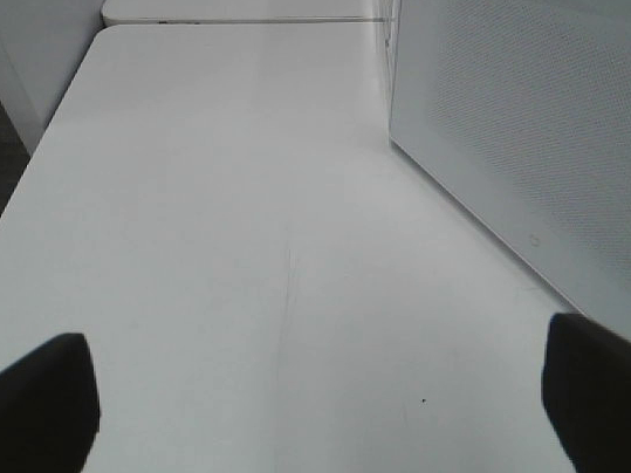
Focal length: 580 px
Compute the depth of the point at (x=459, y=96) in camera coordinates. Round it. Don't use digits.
Forty-three centimetres
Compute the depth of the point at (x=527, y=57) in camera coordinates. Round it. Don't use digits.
Thirty-six centimetres
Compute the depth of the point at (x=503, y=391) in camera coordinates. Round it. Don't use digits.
Thirty-nine centimetres
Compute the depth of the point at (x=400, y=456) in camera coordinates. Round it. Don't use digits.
Thirty-seven centimetres
